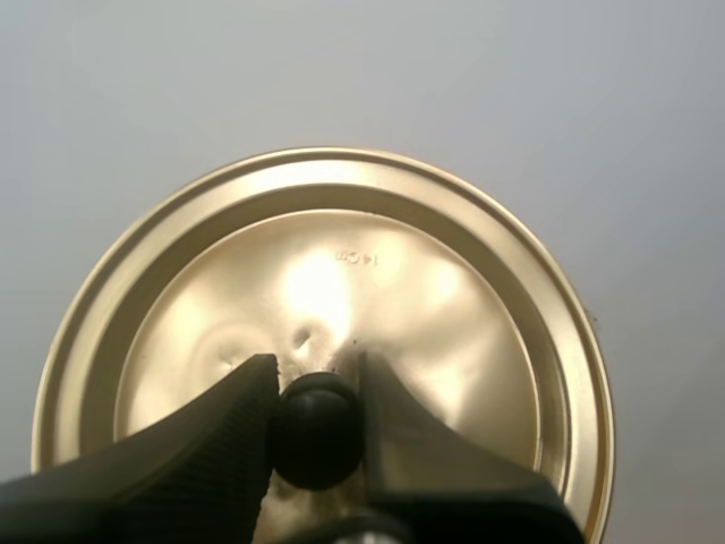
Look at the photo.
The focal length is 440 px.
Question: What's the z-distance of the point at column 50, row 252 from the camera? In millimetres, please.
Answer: 282

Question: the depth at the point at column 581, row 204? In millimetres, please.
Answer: 332

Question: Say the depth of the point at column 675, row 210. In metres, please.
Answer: 0.348

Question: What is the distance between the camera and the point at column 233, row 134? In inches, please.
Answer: 10.8

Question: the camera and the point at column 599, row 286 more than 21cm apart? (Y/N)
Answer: Y

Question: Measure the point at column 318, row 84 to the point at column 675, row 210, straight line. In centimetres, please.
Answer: 29.3

